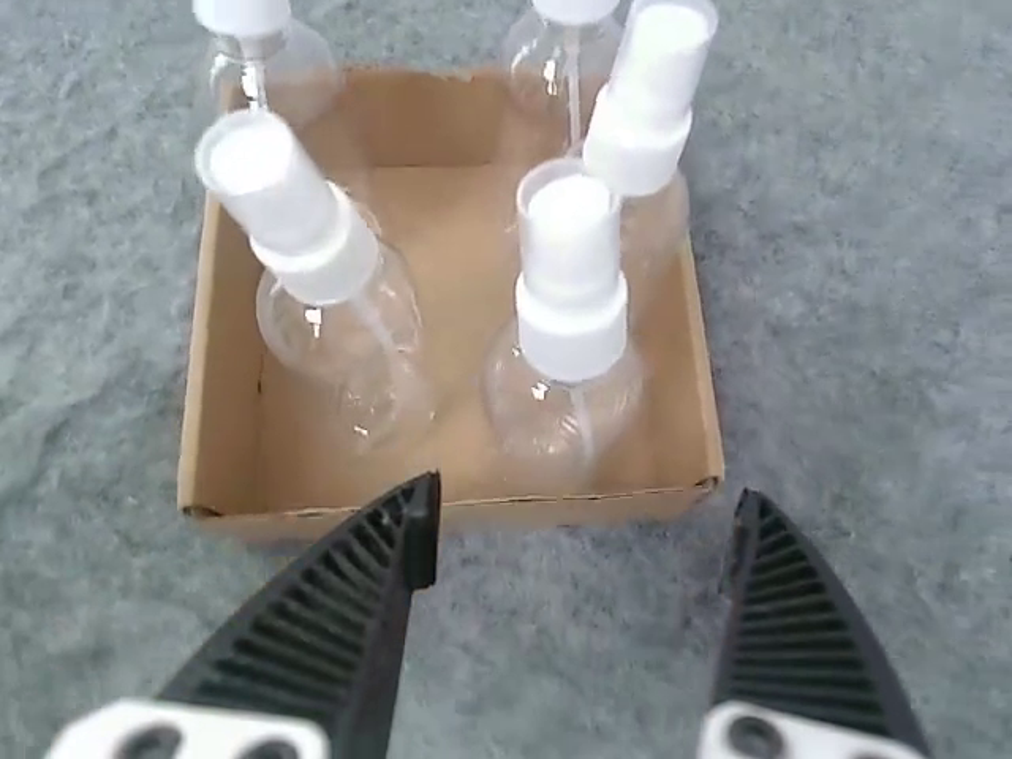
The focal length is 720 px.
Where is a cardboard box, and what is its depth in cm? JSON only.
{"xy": [264, 475], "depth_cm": 25.7}
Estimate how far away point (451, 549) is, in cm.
24.8
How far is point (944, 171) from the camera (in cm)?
31.5
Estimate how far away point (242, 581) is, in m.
0.244
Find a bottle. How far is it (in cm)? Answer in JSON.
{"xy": [339, 320], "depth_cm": 17.0}
